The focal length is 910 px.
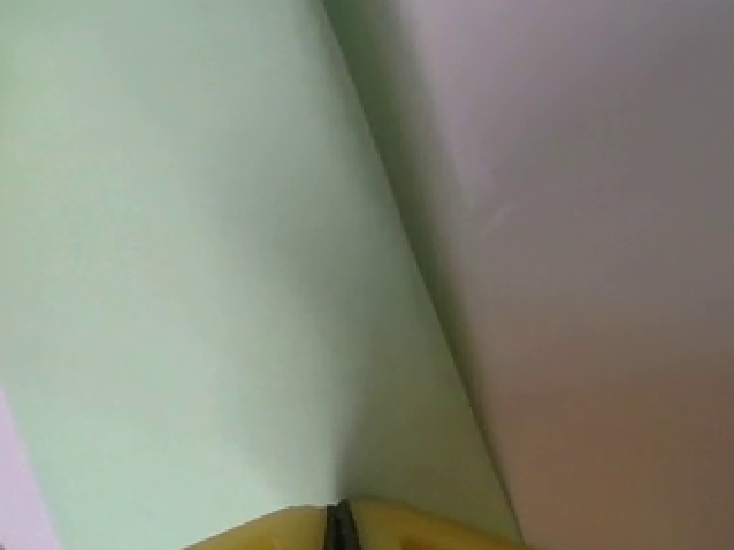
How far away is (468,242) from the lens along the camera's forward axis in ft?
0.229

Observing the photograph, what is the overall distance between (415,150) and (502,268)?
0.43 inches

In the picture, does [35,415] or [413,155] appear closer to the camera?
[413,155]

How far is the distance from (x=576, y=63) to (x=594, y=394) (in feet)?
0.082

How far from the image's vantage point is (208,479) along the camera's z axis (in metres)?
0.112

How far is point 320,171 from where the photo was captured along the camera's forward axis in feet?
0.245

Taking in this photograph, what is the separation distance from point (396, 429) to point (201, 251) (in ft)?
0.086

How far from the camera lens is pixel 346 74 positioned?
0.224ft

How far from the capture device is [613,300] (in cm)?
6.4

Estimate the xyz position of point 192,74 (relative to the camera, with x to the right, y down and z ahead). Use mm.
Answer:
(-16, -18, 80)

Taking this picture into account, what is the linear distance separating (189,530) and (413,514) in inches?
1.86

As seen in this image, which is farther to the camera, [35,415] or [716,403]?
[35,415]

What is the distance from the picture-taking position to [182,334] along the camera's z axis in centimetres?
10.0

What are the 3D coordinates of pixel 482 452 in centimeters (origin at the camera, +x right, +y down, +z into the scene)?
(1.0, 1.5, 7.9)

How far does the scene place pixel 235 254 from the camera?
0.286 feet

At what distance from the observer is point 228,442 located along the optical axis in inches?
4.10

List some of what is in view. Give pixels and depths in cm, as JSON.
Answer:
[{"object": "paper", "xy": [100, 113], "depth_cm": 9.2}]
